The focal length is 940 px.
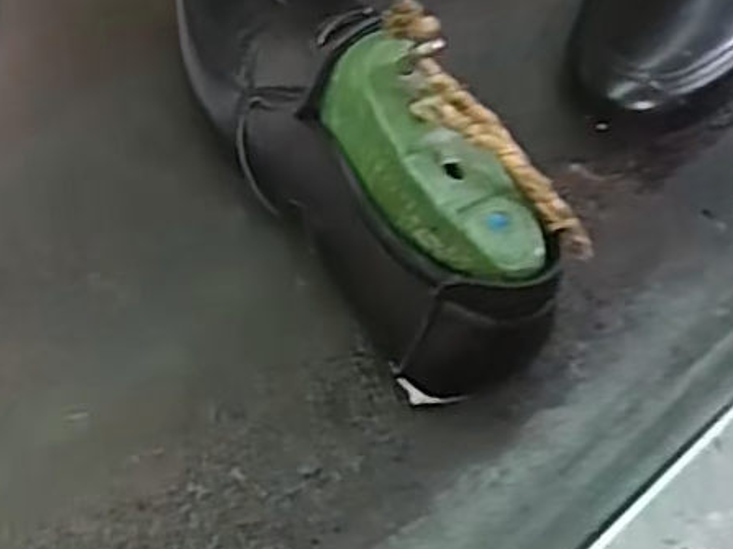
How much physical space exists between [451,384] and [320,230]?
0.080 metres

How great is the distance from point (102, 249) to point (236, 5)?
0.425ft

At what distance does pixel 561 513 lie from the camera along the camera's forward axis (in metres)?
0.370

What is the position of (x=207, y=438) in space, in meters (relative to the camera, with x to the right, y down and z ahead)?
(-0.064, 0.064, 0.382)

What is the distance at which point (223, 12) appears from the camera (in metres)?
0.432

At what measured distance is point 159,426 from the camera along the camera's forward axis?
0.385m

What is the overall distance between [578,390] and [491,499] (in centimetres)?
5.8

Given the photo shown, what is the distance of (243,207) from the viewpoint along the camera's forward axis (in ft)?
1.415

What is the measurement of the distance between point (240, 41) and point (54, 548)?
0.224m

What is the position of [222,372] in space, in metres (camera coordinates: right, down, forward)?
(-0.060, 0.040, 0.395)

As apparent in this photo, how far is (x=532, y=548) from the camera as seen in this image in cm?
36.5

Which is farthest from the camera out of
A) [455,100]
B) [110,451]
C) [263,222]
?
[263,222]

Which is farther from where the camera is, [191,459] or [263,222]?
[263,222]

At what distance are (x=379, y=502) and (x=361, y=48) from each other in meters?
0.173

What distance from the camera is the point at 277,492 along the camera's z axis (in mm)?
373

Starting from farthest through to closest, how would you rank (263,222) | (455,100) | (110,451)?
(263,222) > (110,451) > (455,100)

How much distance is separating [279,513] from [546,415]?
0.112 meters

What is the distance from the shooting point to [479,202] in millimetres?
336

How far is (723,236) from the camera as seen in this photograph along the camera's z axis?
0.427 m

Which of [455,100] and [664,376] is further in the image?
[664,376]

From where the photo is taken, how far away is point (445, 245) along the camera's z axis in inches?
13.49

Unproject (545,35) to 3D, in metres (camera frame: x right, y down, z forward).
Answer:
(0.095, -0.128, 0.495)
